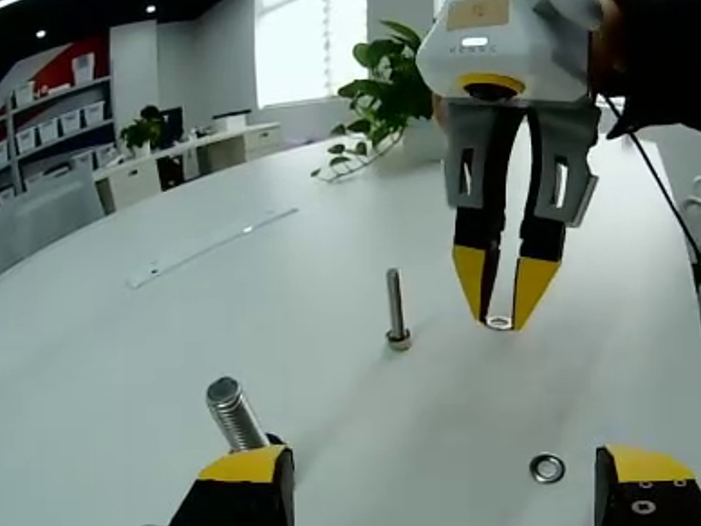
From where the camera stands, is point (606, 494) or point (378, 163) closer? point (606, 494)
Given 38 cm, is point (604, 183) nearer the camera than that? no
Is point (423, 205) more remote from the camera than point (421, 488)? yes
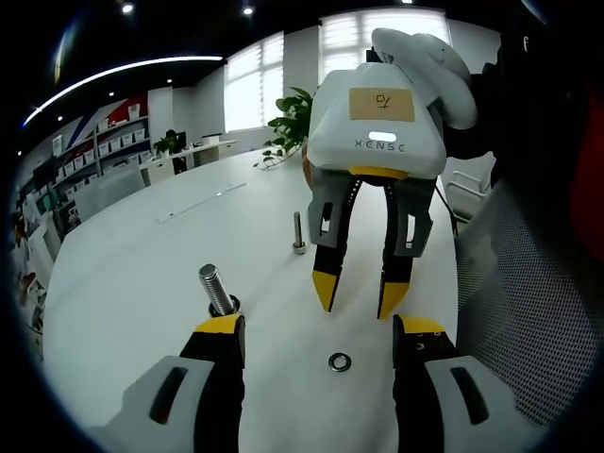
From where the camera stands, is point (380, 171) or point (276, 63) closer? point (380, 171)
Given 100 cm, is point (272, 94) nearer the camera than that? no
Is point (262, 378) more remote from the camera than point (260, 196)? no
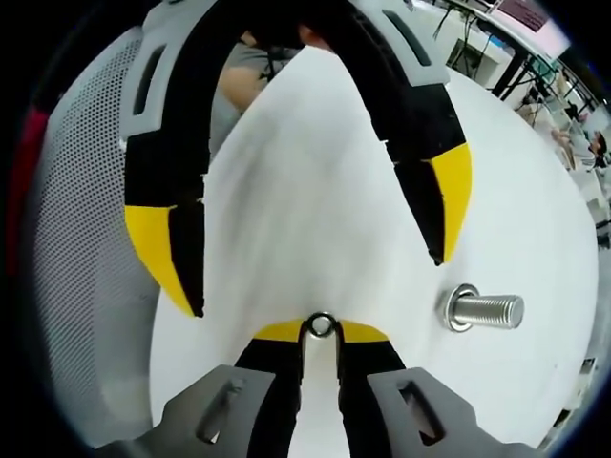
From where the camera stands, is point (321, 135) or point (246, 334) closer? point (246, 334)
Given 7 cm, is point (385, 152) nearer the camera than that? no
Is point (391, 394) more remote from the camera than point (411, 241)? no
